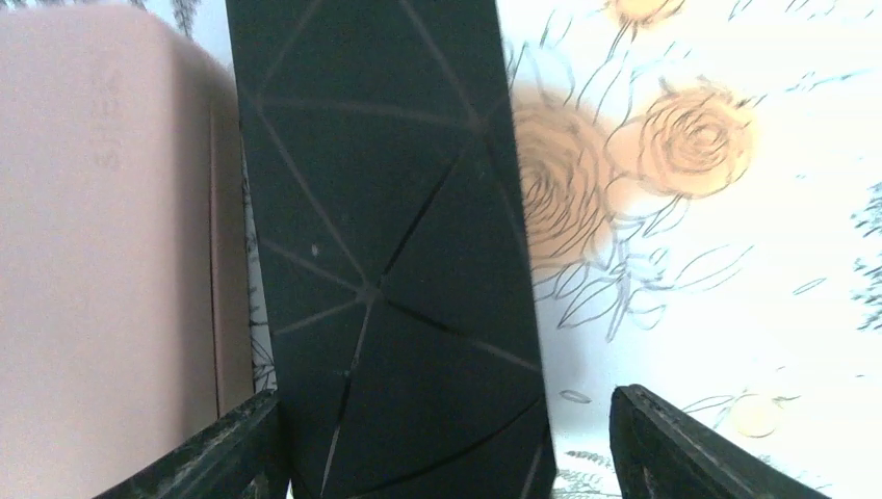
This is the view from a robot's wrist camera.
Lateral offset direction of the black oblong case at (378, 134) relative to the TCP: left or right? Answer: Left, as far as I can tell.
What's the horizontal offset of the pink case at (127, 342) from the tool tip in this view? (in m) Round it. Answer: Approximately 0.06 m to the left.
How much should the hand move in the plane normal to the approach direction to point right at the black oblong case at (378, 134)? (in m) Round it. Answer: Move the gripper 0.01 m to the left and 0.06 m up.
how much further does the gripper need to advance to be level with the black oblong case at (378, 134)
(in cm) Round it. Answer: 1 cm from the fingertips.
